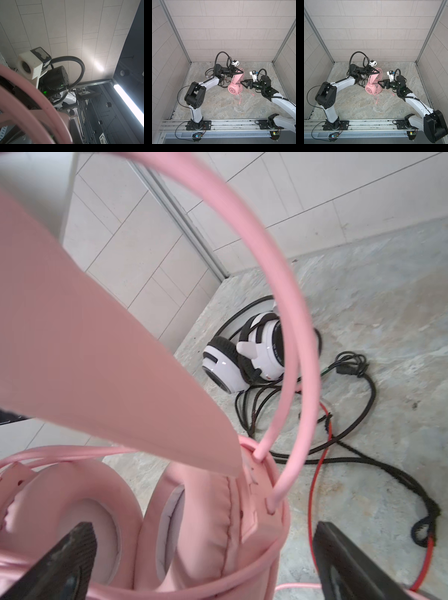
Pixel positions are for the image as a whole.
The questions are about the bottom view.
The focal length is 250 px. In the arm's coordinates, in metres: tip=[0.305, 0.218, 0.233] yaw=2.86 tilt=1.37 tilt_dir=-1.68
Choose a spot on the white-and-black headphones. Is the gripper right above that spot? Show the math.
White-and-black headphones: at (244, 356)
Where the gripper would land: (231, 553)
Error right in the picture ≈ -0.019 m (as if seen from straight overhead; perspective puts the point's pixel right of the landing spot)
Error up in the picture ≈ 0.269 m
Picture right, in the arm's axes = (cos(yaw), sin(yaw)) = (cos(2.86), sin(2.86)) = (-0.961, 0.278)
Picture up, in the arm's axes = (-sin(yaw), cos(yaw)) = (-0.278, -0.961)
Move = error right × picture right + error up × picture up = -0.019 × (-0.961, 0.278) + 0.269 × (-0.278, -0.961) = (-0.057, -0.264) m
Goal = tip + move = (0.305, 0.218) + (-0.057, -0.264) = (0.248, -0.046) m
Length of the move = √((-0.057)² + (-0.264)²) = 0.270 m
Lined up (within 0.02 m)? 0.270 ≥ 0.02, so no
